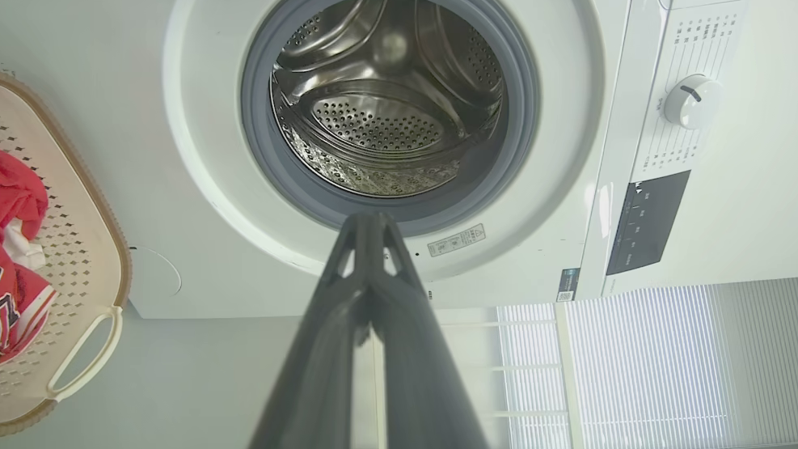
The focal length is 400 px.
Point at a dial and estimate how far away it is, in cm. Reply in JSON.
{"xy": [692, 101], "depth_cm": 41.3}
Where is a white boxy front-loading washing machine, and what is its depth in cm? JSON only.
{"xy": [448, 71], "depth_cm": 45.7}
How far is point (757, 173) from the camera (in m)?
0.496
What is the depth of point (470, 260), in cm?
56.9
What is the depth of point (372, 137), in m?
0.520
